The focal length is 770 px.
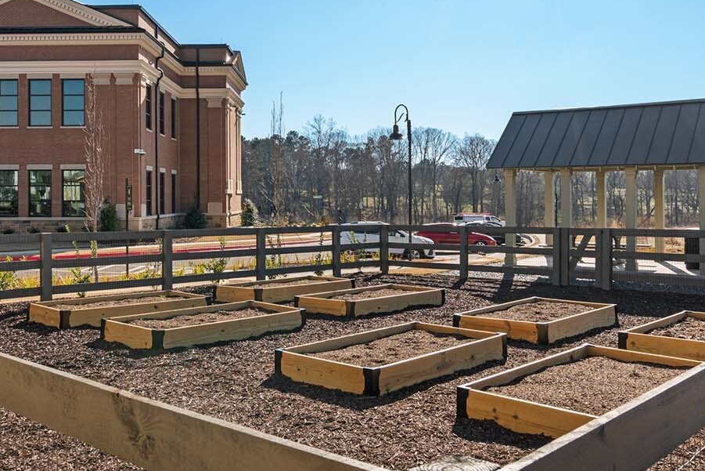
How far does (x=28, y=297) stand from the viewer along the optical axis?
1226 cm

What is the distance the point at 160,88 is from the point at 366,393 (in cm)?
3378

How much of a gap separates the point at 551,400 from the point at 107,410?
5022 mm

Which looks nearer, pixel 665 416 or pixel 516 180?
pixel 665 416

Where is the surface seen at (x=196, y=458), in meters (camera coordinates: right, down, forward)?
(-0.37, 0.52, 1.87)

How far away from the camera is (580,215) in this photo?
8126cm

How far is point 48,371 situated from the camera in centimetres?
232

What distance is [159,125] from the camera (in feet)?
125

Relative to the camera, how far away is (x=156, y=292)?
41.8 feet

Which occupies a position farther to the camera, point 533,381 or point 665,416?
point 533,381

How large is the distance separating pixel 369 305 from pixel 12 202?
1091 inches

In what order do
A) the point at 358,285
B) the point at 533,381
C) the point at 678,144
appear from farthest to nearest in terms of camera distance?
the point at 678,144
the point at 358,285
the point at 533,381

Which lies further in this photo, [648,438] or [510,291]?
[510,291]

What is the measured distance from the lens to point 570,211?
1980cm

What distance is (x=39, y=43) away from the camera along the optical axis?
33.8 m

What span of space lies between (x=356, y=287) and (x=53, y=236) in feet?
16.9

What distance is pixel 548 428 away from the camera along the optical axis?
5.89m

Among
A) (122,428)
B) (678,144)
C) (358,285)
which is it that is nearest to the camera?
(122,428)

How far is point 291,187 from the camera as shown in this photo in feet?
239

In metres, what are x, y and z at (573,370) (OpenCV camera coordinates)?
(2.07, 1.25, 7.58)

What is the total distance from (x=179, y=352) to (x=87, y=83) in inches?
1093

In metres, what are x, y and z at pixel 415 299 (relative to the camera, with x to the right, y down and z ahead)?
(0.99, 1.00, 12.71)

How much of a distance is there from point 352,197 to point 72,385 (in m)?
69.6
